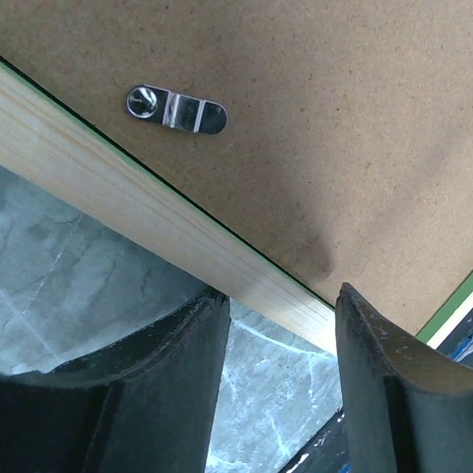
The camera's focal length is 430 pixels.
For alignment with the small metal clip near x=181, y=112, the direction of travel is left.
